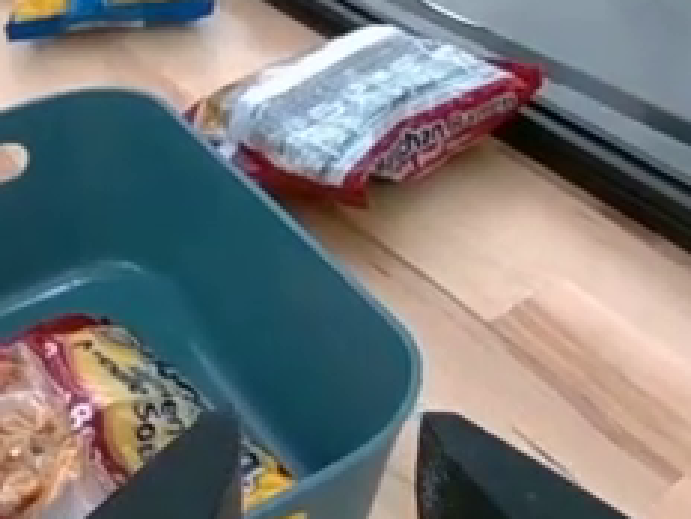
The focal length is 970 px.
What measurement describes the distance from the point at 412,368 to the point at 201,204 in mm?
128

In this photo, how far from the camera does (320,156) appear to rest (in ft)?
1.371

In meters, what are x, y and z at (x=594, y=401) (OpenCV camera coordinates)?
(0.090, 0.052, 0.369)

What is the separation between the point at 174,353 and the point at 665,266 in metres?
0.209

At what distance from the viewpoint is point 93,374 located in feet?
0.976

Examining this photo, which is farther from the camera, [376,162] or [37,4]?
[37,4]

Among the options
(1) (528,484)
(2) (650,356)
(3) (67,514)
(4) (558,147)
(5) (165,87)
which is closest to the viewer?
(1) (528,484)

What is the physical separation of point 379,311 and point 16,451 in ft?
0.362

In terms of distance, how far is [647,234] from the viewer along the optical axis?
1.462ft

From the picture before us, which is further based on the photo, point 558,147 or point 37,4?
point 37,4

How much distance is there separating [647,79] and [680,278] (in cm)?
234.9

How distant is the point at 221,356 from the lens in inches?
14.73

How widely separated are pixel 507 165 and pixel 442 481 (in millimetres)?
402

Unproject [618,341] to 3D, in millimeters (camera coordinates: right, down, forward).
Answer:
(105, 32, 393)

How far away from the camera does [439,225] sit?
44.9cm

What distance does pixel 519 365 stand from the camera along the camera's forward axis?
1.253 feet

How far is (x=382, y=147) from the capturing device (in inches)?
16.90

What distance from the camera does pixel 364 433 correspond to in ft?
0.976

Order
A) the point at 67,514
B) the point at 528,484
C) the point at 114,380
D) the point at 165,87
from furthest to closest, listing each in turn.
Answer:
the point at 165,87 → the point at 114,380 → the point at 67,514 → the point at 528,484

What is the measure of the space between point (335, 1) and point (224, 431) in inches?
21.27

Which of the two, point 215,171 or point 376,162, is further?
point 376,162

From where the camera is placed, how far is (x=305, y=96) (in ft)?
1.444

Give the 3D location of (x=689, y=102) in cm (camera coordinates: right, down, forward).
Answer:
(84.4, -38.5, 253.7)
